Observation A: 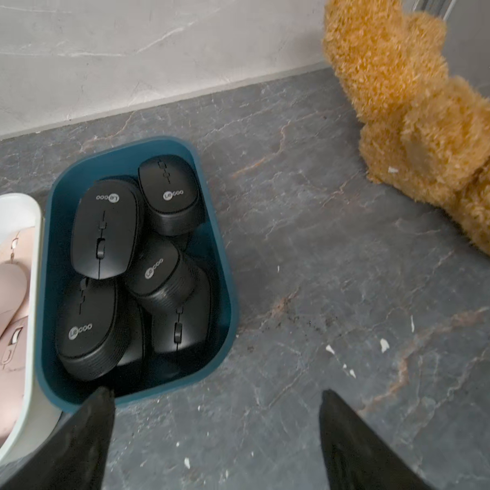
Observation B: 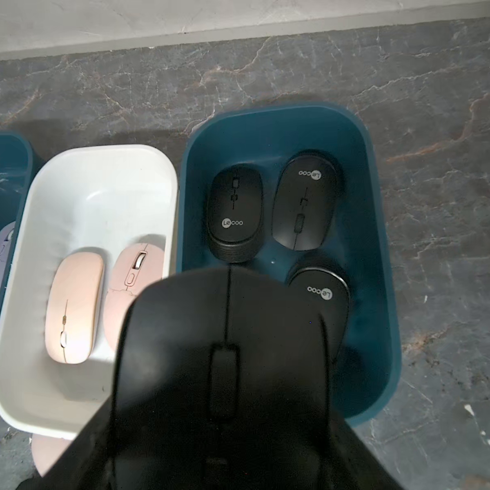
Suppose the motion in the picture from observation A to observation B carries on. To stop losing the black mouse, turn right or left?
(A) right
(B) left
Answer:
A
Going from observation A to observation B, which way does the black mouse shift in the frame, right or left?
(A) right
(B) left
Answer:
A
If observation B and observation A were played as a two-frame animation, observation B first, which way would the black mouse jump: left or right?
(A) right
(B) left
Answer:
B
